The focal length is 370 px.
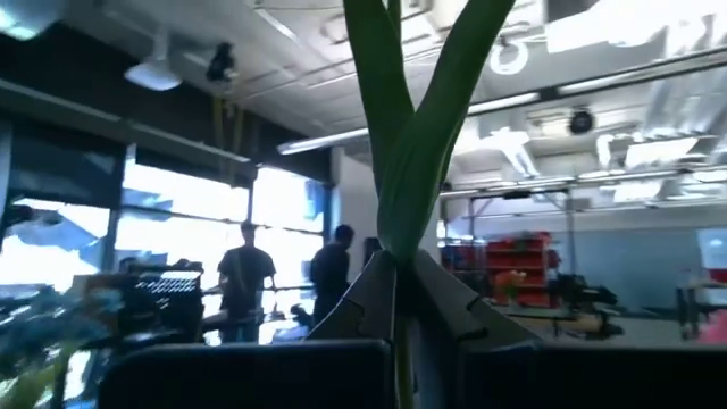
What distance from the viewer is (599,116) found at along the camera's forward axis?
12.341 feet

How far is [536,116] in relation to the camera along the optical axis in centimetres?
372.4

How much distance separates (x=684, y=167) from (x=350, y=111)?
3.784 metres

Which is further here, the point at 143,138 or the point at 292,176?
the point at 292,176

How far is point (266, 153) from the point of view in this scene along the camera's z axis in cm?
446.5

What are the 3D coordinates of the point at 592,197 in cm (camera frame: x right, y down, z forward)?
(260.7, -10.7, 432.5)

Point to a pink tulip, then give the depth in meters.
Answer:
(391, 125), 0.104 meters

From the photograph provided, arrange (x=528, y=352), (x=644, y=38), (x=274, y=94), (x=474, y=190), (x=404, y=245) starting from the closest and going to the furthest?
(x=528, y=352) < (x=404, y=245) < (x=644, y=38) < (x=274, y=94) < (x=474, y=190)

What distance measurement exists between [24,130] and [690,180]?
6540 millimetres

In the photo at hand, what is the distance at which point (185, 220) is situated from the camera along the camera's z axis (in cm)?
374.5

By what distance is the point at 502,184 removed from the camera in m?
4.115

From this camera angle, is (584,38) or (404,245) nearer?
(404,245)

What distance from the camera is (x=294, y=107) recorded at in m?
3.997

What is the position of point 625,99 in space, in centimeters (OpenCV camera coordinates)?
(239.1, -100.7, 344.2)

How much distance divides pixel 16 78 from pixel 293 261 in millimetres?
3038

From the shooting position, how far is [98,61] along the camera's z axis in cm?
307.6

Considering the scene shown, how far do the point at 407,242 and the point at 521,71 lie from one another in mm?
3390

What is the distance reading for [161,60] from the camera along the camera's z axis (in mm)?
3040
